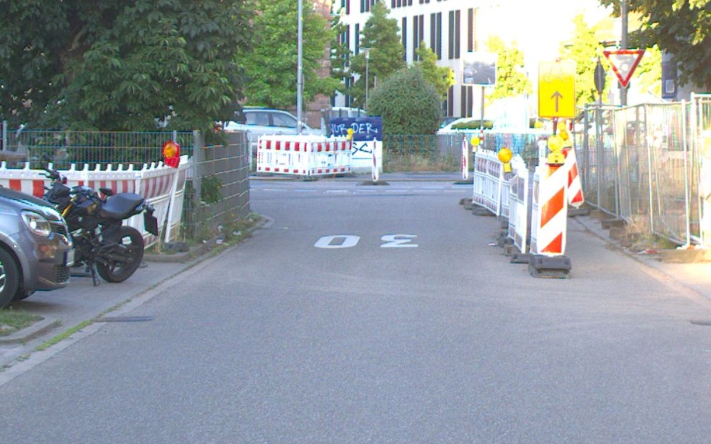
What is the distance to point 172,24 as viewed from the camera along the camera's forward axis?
32648mm

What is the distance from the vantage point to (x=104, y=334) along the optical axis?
19.4 metres

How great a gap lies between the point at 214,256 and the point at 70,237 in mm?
9590

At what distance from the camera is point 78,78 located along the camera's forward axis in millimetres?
33328

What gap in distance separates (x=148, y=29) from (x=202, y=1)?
0.83 m

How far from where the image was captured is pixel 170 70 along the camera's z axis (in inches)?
1268

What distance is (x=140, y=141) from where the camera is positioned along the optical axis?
3295 cm

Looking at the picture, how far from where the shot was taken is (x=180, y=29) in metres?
32.5

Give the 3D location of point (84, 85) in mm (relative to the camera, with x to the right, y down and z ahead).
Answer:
(-3852, -1930, 34696)

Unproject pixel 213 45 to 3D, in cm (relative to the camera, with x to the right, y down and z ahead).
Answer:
(-192, -237, 3283)

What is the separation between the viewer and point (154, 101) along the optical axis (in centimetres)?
3226

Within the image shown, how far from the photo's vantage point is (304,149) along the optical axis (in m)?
67.0

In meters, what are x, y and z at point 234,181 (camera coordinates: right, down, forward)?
(-1.63, -0.55, 33.09)

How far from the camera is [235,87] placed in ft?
106

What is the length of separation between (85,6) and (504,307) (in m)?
13.4
